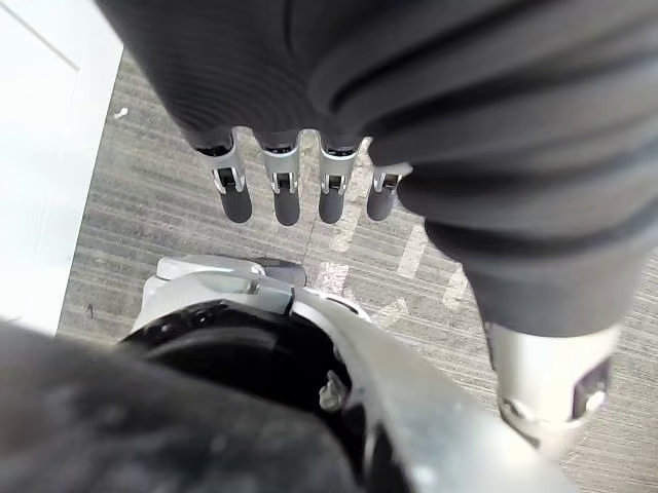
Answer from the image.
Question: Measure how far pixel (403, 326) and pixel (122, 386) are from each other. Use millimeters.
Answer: 663

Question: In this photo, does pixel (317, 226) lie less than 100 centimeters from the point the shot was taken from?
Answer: yes

